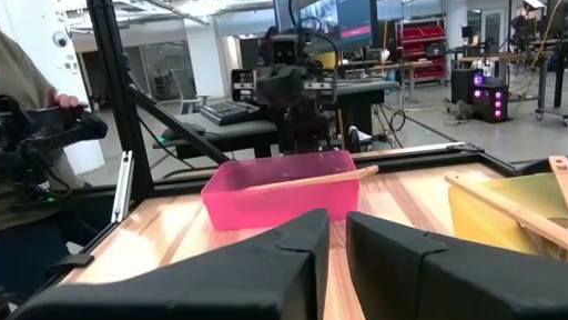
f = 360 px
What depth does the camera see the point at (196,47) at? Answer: Somewhere near 500.4 cm.
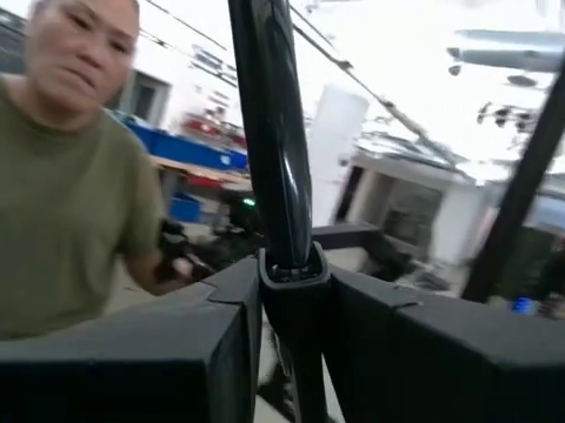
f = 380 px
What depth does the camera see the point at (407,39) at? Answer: Somewhere near 400.4 cm.
